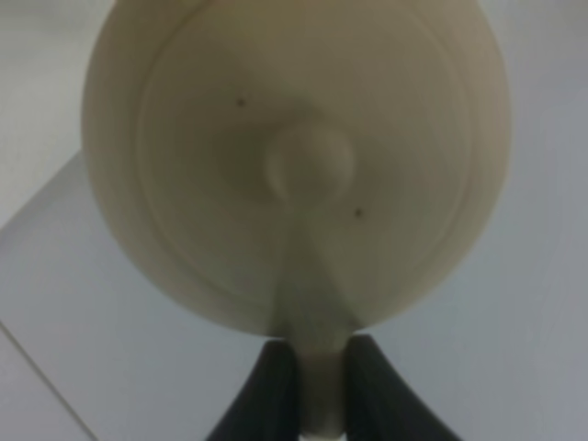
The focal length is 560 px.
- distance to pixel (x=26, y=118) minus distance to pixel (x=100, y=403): -119 mm
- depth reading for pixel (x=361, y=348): 109 mm
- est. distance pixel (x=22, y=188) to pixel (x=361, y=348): 242 mm
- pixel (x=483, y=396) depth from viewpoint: 313 mm
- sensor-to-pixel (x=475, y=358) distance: 308 mm
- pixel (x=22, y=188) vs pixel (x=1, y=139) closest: Pixel (x=1, y=139)
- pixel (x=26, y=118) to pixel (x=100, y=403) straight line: 195 mm
